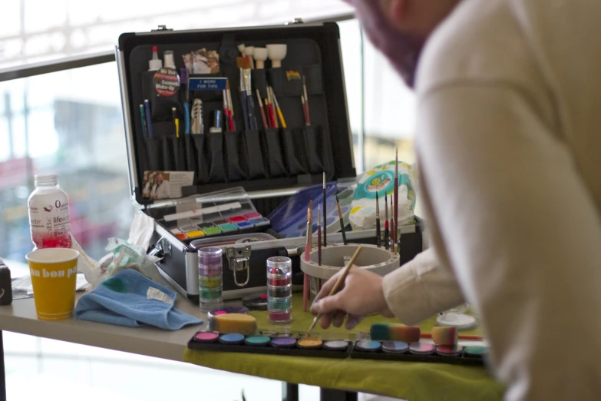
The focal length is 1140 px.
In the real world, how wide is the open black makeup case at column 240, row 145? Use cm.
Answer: 44 cm
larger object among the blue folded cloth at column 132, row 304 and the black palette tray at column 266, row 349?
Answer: The black palette tray
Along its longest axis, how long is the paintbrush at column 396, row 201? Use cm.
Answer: 17 cm
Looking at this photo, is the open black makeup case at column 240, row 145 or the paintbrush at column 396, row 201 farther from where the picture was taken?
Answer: The open black makeup case
